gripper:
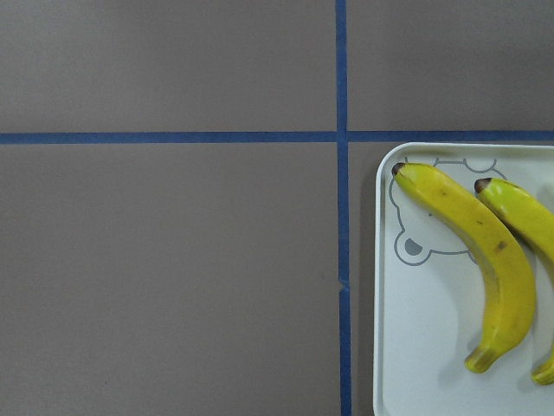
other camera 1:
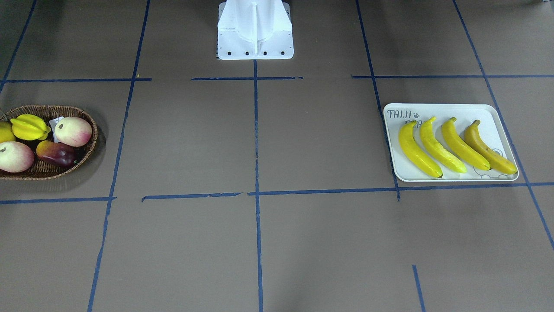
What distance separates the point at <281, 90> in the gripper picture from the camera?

0.369m

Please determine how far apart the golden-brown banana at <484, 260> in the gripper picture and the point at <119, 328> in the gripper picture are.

0.329m

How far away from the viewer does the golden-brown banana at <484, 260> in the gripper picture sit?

0.351m

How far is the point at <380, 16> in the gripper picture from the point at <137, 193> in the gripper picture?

0.276m

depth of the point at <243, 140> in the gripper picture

0.368m

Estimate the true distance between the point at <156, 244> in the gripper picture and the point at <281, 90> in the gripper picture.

0.180m

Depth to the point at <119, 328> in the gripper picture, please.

0.361m

